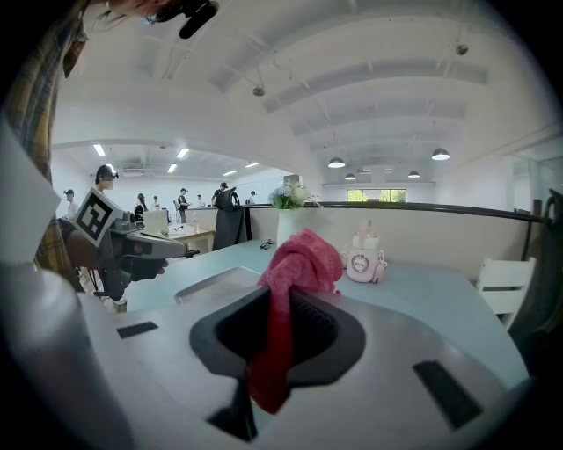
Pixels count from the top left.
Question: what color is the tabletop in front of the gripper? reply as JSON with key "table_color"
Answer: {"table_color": "light blue-green"}

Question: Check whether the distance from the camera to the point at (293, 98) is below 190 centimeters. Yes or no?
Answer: no

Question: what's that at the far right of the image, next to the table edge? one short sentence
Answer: It's a white chair.

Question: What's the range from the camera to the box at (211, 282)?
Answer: 29 centimeters

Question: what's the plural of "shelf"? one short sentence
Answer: The plural of "shelf" is "shelves".

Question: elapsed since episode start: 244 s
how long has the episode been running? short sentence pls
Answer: It has been running for 244 s.

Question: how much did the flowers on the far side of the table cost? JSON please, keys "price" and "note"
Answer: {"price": null, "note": "can't tell the price from a photo"}

